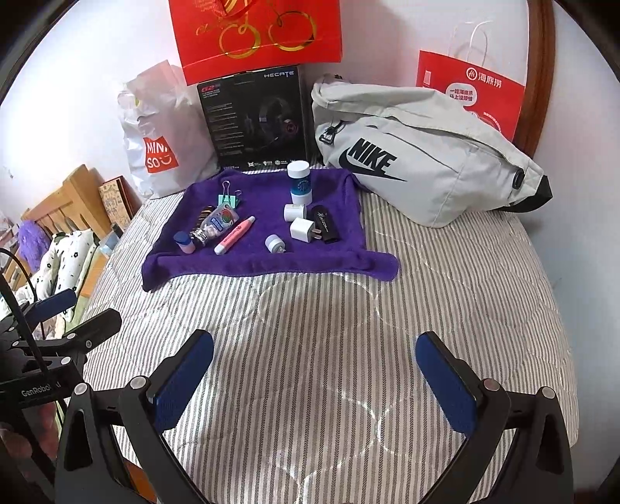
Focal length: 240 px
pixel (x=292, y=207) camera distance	35.9 cm.
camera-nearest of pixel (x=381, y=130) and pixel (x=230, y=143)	Pixel (x=381, y=130).
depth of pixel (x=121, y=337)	27.0 cm.
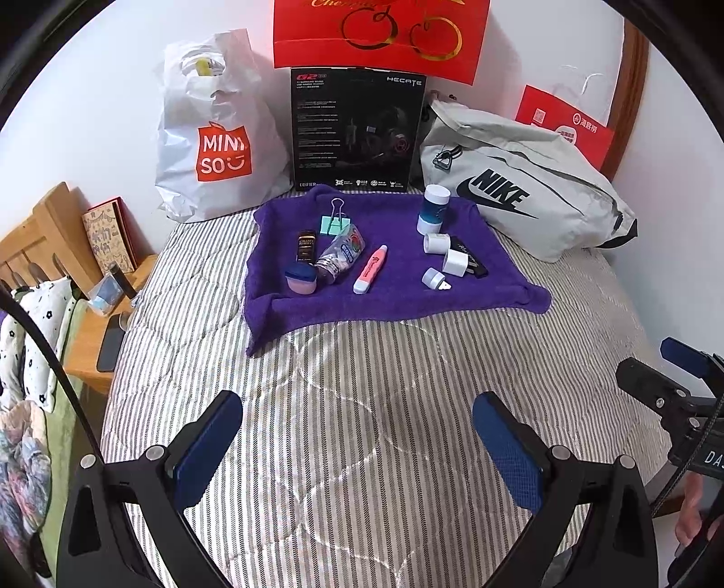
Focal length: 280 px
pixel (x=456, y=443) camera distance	22.7 cm.
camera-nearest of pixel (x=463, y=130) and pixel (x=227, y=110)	Pixel (x=227, y=110).
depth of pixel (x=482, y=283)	34.4 cm.
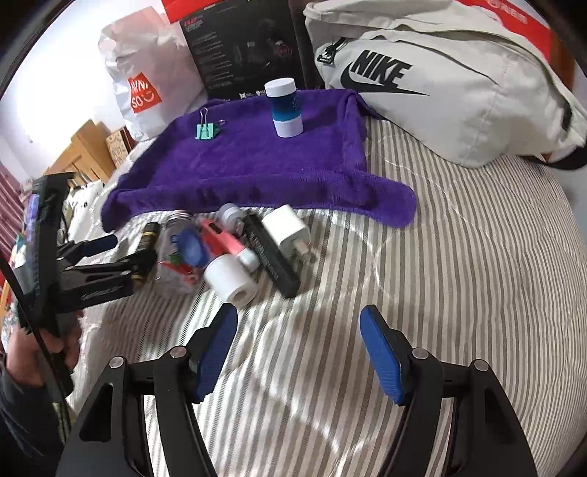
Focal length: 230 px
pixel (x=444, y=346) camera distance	11.9 cm.
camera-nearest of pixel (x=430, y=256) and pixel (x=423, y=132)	Pixel (x=430, y=256).
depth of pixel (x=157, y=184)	27.1 cm.
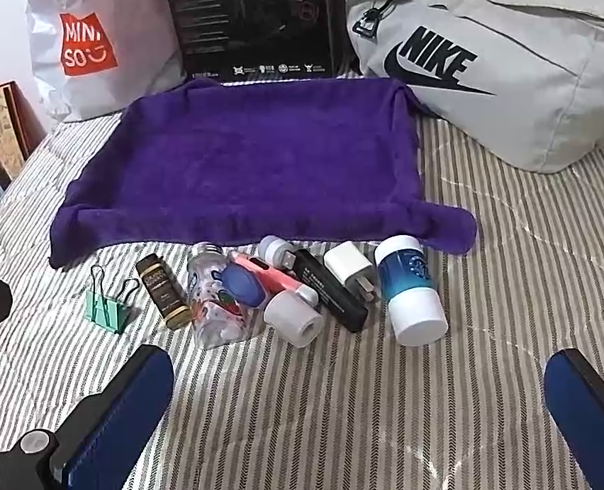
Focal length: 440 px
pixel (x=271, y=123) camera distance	46.5 cm.
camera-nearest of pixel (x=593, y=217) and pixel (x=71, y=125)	Pixel (x=593, y=217).
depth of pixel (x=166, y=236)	36.4 cm.
